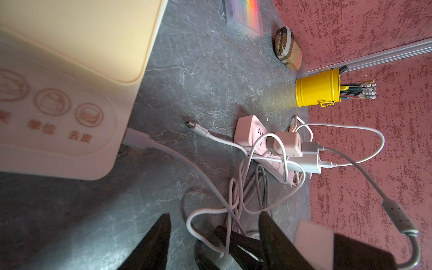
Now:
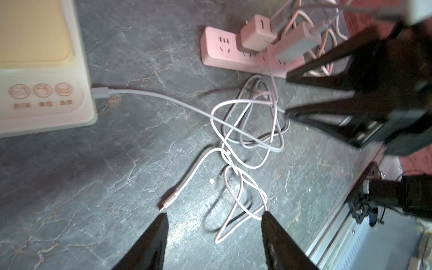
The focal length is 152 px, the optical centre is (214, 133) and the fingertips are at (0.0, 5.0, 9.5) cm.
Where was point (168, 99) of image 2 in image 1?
[194, 168]
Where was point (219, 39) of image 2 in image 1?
[258, 130]
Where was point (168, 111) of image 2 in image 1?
[188, 183]
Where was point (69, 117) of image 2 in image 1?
[72, 167]
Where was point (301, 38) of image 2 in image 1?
[312, 163]
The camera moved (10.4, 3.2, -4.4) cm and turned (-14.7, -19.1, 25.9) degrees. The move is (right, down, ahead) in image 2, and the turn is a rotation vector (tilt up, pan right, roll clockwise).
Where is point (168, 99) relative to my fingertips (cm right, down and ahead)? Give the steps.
Match in image 1: (194, 168)
Lens distortion: small
With the camera's turn undone = (194, 168) rotated by (14.7, 19.1, -25.9) degrees = (252, 123)
Parallax in x = 252 - 168 = 84 px
Pixels from centre = 252 - 214 = 38 px
Depth = (focal length * move right - pixels from centre * move ahead) / parallax = (152 * 10.4 - 38 * (-4.4)) / 84 = (1580.8 - (-167.2)) / 84 = 1748 / 84 = 20.8 cm
Right of the camera: about -6.3 cm
Down from the camera: about -4.5 cm
Offset = (right, down, depth) - fingertips = (-6.3, -4.5, 20.8) - (0.0, 5.0, 9.5) = (-6.3, -9.5, 11.3) cm
Would the fingertips close on that exact spot? no
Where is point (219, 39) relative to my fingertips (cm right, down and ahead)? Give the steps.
Match in image 1: (258, 130)
Lens distortion: small
With the camera's turn undone = (258, 130) rotated by (14.7, 19.1, -25.9) degrees = (307, 50)
Parallax in x = 307 - 219 = 88 px
Pixels from centre = 307 - 214 = 93 px
Depth = (focal length * move right - pixels from centre * move ahead) / parallax = (152 * 10.4 - 93 * (-4.4)) / 88 = (1580.8 - (-409.2)) / 88 = 1990 / 88 = 22.6 cm
Right of the camera: about 0.8 cm
Down from the camera: about -13.2 cm
Offset = (right, down, depth) - fingertips = (0.8, -13.2, 22.6) - (0.0, 5.0, 9.5) = (0.8, -18.2, 13.1) cm
Would the fingertips close on that exact spot? no
